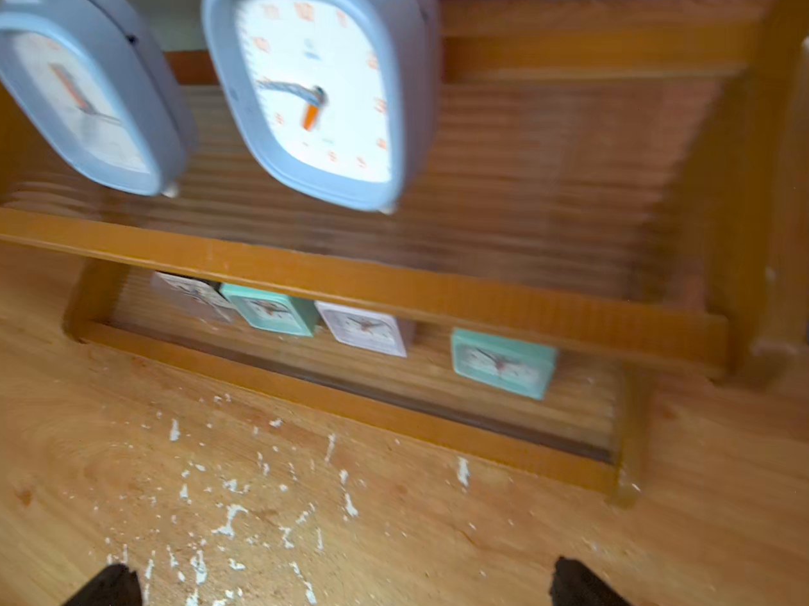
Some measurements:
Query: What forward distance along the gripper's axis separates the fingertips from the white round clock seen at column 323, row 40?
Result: 0.132 metres.
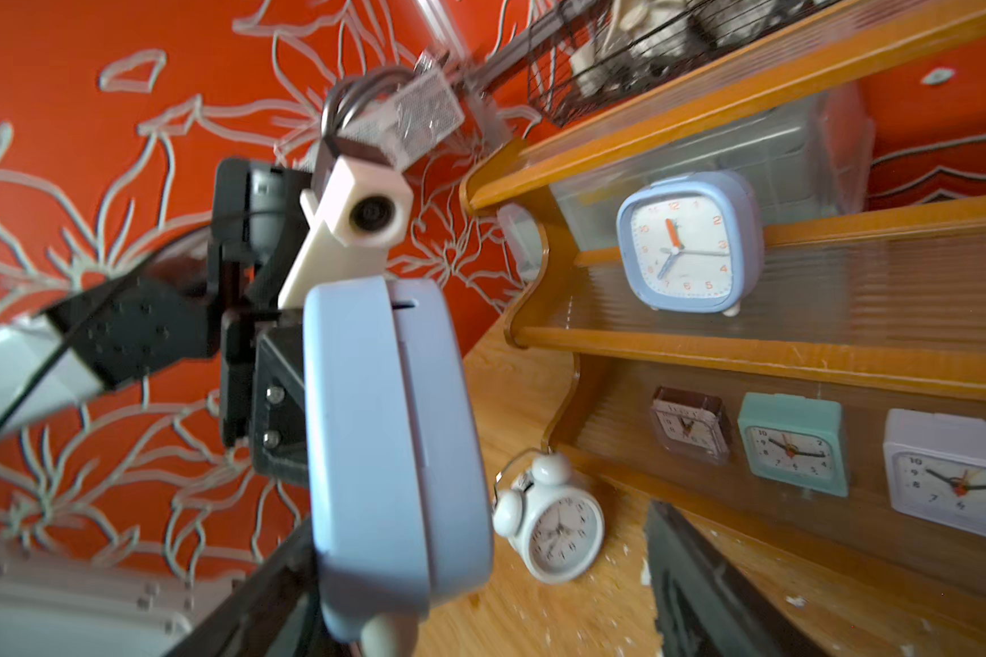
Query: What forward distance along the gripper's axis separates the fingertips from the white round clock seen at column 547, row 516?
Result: 0.162 metres.
